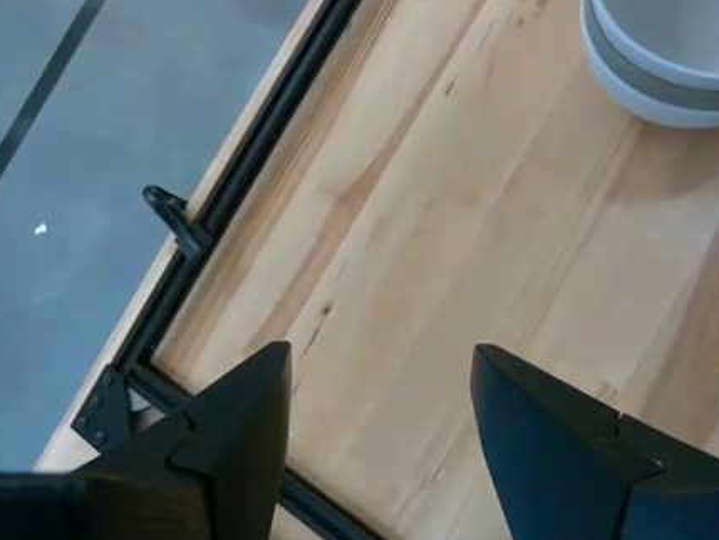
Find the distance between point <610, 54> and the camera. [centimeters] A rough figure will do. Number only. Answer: 30
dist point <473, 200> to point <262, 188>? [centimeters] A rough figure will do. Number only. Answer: 17
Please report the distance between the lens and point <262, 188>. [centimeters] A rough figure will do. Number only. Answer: 45
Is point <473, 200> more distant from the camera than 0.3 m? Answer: Yep.
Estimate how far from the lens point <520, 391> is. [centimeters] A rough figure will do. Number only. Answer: 8
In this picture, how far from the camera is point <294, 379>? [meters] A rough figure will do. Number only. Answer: 0.42
